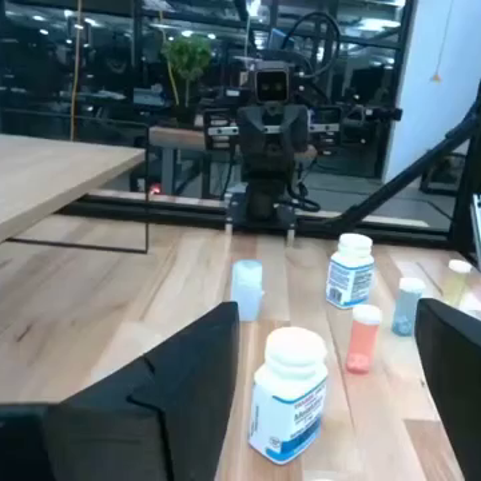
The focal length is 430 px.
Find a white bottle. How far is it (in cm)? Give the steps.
Pixel: (287, 405)
Edge pixels: (252, 392), (324, 399)
Apparent size = √((324 − 252)² + (399 − 392)²) = 72 px
True size ≈ 5.1 cm
Distance from the camera = focal length × true size / apparent size = 430 × 5.1 / 72 = 30.5 cm
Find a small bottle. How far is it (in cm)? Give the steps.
Pixel: (368, 313)
Edge pixels: (358, 373), (368, 304)
Apparent size = √((368 − 358)² + (373 − 304)²) = 70 px
True size ≈ 6.7 cm
Distance from the camera = focal length × true size / apparent size = 430 × 6.7 / 70 = 41.2 cm
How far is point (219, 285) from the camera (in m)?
0.553
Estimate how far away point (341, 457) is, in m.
0.311
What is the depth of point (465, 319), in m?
0.091
